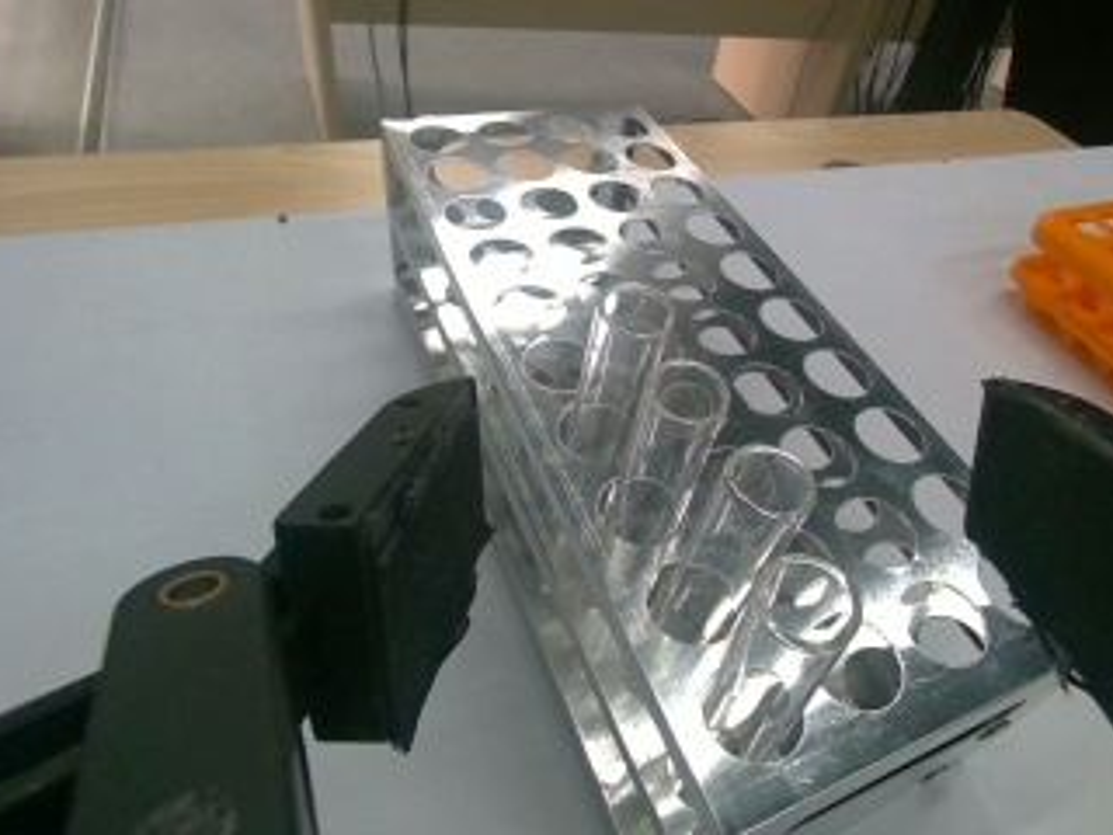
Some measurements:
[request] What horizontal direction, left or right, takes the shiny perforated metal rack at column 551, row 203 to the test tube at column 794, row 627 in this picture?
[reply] right
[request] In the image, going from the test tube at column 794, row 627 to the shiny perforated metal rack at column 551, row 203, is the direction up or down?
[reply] up
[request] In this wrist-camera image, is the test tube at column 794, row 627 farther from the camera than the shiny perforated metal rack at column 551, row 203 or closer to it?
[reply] closer
